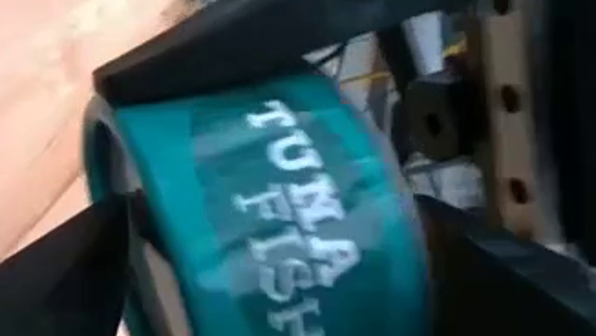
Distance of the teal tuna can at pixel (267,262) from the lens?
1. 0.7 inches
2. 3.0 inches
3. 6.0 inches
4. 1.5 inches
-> 2
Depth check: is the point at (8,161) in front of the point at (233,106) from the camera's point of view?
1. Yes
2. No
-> 2
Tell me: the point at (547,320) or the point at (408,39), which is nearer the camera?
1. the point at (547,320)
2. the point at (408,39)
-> 1
